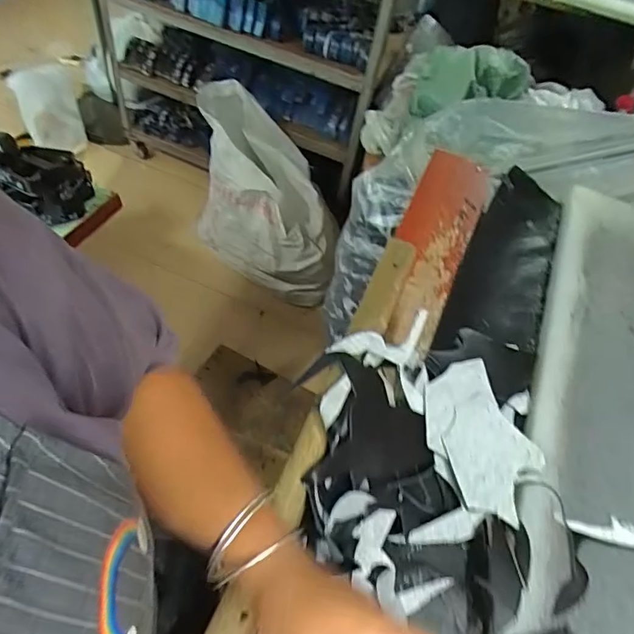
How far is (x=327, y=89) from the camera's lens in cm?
159.7

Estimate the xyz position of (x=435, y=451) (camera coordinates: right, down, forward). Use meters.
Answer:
(0.126, 0.143, 0.510)

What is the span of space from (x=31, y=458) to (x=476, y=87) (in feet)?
5.04

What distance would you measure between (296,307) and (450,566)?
1.41m

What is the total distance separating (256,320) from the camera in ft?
6.07

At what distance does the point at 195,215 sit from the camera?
79.62 inches

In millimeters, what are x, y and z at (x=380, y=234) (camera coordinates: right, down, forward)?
(135, -175, 1016)

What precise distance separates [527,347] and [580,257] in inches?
6.66

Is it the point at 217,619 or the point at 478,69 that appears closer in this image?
the point at 217,619

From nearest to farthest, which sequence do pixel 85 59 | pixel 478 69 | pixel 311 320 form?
pixel 478 69, pixel 311 320, pixel 85 59

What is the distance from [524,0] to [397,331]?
4.492 feet

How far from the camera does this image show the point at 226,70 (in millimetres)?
1573

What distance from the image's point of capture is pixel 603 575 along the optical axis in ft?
1.47

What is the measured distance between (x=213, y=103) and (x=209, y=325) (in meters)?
0.80

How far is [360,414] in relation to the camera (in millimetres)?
492

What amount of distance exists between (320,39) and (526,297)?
1.16 m

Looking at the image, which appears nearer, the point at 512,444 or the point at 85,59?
the point at 512,444

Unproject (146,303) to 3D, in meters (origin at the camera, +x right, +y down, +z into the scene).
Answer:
(-0.131, -0.010, 0.367)

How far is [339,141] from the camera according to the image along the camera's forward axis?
1792 mm

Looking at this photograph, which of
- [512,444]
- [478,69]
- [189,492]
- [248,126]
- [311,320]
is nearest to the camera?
[189,492]

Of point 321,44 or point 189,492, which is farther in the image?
point 321,44

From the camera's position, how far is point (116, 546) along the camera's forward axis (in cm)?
22.5

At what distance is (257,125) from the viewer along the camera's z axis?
161.1 cm
